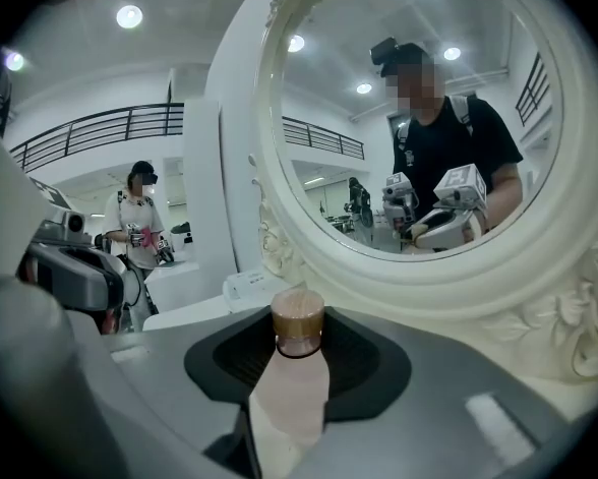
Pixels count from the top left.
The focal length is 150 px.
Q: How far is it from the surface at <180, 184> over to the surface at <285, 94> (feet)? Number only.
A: 9.7
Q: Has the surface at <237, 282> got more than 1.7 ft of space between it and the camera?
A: Nope.
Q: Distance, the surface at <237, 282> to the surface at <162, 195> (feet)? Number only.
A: 10.1
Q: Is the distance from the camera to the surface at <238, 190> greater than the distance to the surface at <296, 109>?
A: Nope.
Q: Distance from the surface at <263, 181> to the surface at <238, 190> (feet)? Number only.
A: 1.5
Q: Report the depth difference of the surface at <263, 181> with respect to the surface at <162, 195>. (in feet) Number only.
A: -6.2
